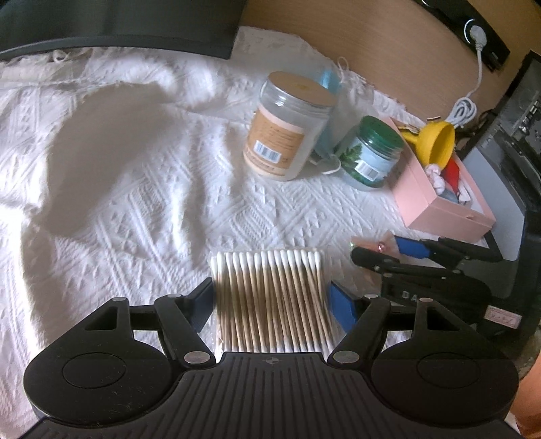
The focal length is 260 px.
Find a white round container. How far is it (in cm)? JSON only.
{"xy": [293, 110], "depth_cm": 20.6}
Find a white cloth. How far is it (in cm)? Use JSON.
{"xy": [124, 176], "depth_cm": 20.2}
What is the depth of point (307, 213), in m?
0.255
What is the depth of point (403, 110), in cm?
41.6
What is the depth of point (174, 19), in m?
0.206
